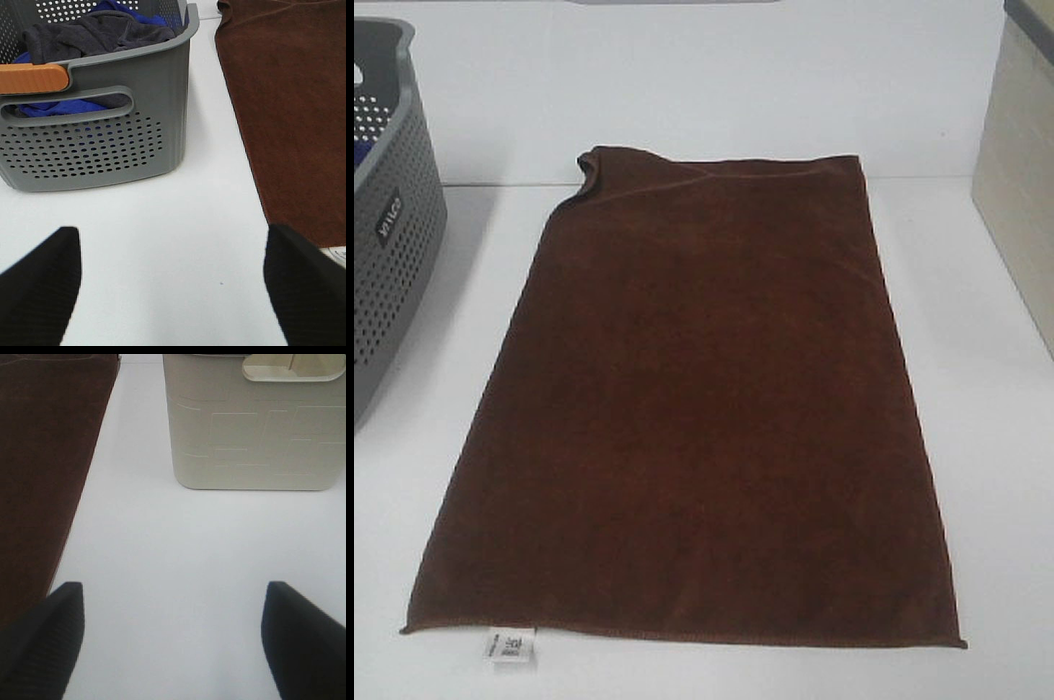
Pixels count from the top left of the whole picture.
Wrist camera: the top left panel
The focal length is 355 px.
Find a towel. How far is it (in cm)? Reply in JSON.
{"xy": [316, 115], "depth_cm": 51.3}
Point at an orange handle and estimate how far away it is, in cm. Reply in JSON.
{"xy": [3, 77], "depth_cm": 28.5}
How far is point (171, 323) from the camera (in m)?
0.338
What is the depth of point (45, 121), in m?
0.334
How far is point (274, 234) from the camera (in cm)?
11.2
